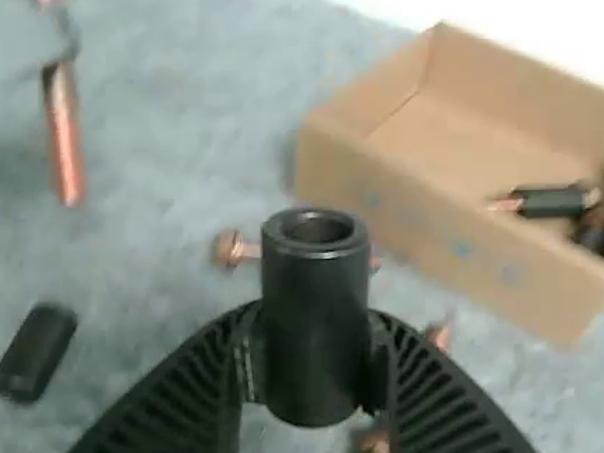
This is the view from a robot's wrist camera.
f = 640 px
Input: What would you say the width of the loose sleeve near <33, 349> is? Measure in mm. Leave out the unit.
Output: 18
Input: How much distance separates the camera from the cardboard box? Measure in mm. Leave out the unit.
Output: 276
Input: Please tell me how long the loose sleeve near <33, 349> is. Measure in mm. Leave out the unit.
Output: 37
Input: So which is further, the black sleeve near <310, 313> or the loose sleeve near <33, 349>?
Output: loose sleeve
